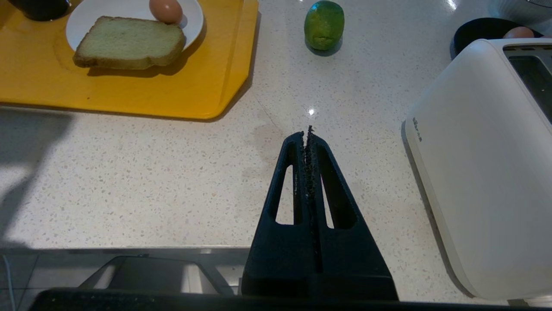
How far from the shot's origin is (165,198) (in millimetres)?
325

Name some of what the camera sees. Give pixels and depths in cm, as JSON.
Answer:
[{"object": "white toaster", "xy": [483, 164], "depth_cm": 24.9}]

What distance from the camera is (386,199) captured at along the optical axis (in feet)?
1.136

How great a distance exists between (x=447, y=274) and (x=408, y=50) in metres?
0.355

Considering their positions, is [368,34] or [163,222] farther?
[368,34]

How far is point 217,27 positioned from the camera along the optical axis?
0.468 metres

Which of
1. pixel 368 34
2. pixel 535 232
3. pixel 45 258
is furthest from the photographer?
pixel 368 34

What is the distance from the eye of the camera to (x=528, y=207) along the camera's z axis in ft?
0.690

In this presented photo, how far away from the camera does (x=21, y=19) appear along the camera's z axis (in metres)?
0.443

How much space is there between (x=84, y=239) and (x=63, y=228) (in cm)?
2.9

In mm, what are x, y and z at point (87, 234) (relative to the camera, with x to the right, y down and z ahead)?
(-210, 86, 300)

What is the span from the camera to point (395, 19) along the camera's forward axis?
0.512m

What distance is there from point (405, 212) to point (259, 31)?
0.364 m

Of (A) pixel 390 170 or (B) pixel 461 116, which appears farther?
(A) pixel 390 170

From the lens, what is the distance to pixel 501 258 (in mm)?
235

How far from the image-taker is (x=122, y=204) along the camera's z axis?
1.043 ft

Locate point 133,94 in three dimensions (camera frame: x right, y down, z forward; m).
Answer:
(-0.206, -0.087, 0.390)

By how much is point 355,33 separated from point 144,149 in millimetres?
392
